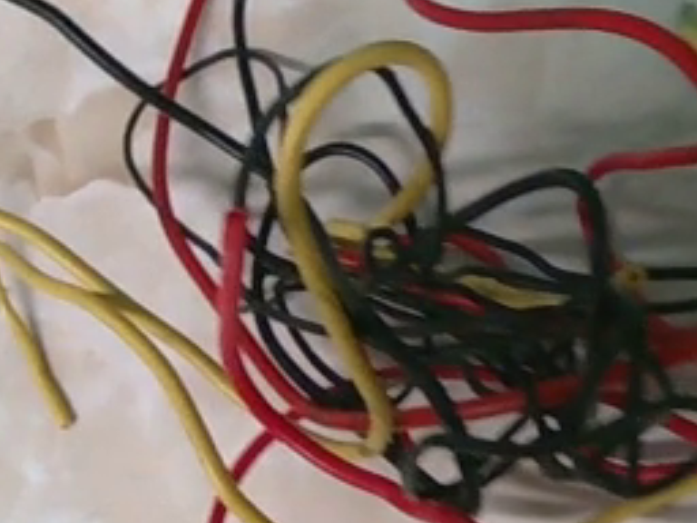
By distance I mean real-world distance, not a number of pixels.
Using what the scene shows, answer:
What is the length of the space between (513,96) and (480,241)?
3.1cm

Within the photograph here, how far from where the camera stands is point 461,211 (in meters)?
0.200

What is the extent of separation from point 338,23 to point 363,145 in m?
0.030

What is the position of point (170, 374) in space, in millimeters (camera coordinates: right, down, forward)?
(-35, 23, 224)

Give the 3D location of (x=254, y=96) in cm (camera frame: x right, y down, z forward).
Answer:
(-2.0, -3.6, 23.5)

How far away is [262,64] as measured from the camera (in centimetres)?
23.9

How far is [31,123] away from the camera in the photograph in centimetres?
27.4

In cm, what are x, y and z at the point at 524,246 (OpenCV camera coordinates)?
(3.2, -0.3, 19.3)

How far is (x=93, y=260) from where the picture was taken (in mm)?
252

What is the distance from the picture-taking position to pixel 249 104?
237mm

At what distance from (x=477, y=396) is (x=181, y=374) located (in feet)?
0.272

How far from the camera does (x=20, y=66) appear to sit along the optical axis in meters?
0.281

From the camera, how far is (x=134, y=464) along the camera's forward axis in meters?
0.233

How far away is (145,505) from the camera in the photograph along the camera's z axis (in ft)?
0.754

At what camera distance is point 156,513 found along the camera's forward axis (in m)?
0.228

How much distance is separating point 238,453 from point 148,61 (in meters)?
0.096
